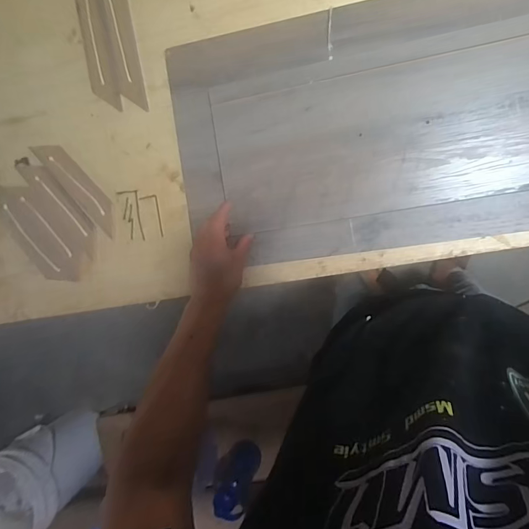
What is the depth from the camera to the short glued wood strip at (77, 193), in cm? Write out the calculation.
Opposite edges: (34, 147), (113, 235)
Real span across the line of sight ≈ 20.0 cm
Span in the image = sqrt((113 - 34)^2 + (235 - 147)^2) = 118 px
Focal length ≈ 380 px
Depth = focal length * real span / span in the image = 380 * 20.0 / 118 = 64.4 cm
